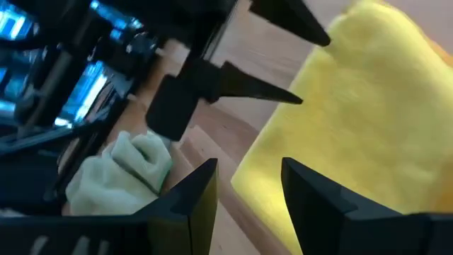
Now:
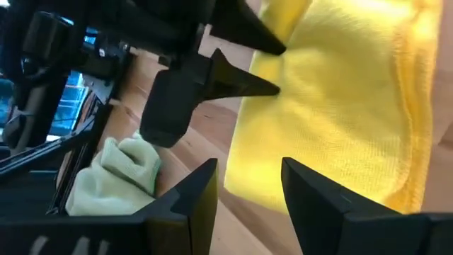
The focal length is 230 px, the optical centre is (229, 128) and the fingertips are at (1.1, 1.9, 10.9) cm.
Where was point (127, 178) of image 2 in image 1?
[136, 173]
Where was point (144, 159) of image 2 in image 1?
[156, 158]
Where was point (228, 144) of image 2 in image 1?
[242, 154]
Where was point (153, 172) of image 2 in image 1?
[164, 172]
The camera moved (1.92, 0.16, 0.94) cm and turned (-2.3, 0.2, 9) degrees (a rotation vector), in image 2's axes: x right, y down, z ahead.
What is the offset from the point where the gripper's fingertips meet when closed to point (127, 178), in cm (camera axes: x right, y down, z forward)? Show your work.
In image 1: (136, 173)
Lens distortion: small
Corrected for the turn = (136, 173) rotated by (2.3, -0.2, -9) degrees = (143, 177)
Parallax in x = 143 − 127 = 16 px
Pixels from centre = 143 − 229 = -86 px
Depth = (focal length × move right − pixels from centre × move ahead) / parallax = (230 × 1.92 − (-86) × 0.94) / 16 = (441.6 − (-80.84)) / 16 = 522.44 / 16 = 32.7 cm
Right of the camera = (x − centre x) × depth / focal length = (127 − 229) × 32.7 / 230 = -14.5 cm
Down from the camera = (y − centre y) × depth / focal length = (178 − 128) × 32.7 / 230 = 7.1 cm
Offset = (right, down, depth) − fingertips = (-14.5, 7.1, 32.7) − (1.1, 1.9, 10.9) = (-15.6, 5.2, 21.8) cm
Between the fingers? no
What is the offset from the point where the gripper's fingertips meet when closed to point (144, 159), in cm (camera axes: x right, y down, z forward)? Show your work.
In image 1: (156, 158)
Lens distortion: small
Corrected for the turn = (156, 158) rotated by (2.3, -0.2, -9) degrees = (160, 160)
Parallax in x = 160 − 144 = 16 px
Pixels from centre = 160 − 229 = -69 px
Depth = (focal length × move right − pixels from centre × move ahead) / parallax = (230 × 1.92 − (-69) × 0.94) / 16 = (441.6 − (-64.86)) / 16 = 506.46 / 16 = 31.7 cm
Right of the camera ≈ -11.8 cm
Down from the camera ≈ 4.4 cm
Offset = (right, down, depth) − fingertips = (-11.8, 4.4, 31.7) − (1.1, 1.9, 10.9) = (-12.9, 2.5, 20.8) cm
Between the fingers? no
